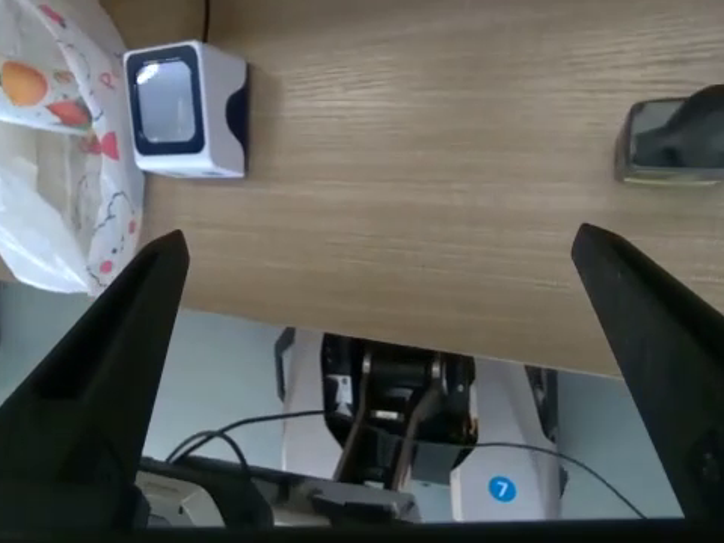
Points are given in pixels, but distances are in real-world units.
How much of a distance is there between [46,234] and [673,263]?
54.8cm

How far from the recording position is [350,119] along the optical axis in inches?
16.65

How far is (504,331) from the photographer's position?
1.271ft

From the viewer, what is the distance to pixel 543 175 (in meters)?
0.367

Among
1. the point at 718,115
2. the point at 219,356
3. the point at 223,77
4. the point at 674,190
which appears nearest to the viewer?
the point at 718,115

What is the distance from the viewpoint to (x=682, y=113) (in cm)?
23.4

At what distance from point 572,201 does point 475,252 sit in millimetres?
78

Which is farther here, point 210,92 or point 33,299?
point 33,299

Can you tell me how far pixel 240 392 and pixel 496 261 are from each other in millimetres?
1250

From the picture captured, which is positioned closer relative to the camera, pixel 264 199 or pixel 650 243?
pixel 650 243

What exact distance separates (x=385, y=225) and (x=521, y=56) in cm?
16.3

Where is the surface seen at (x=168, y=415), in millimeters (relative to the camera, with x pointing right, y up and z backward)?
(-636, -473, -1588)

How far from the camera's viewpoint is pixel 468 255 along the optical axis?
394 mm

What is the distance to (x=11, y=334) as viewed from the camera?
1.831 metres

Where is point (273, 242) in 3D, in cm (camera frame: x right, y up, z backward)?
(-8.3, 2.8, -46.4)

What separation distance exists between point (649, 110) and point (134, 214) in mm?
450

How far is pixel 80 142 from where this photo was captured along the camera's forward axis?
1.824 feet

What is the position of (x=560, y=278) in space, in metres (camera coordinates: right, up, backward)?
(0.145, -0.005, -0.369)

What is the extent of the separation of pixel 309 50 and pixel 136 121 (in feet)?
0.562

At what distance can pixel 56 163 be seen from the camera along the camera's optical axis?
577 mm

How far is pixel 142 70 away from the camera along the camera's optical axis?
0.428 m

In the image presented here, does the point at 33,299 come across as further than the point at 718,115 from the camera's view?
Yes

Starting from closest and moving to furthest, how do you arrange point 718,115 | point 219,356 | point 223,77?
point 718,115 → point 223,77 → point 219,356
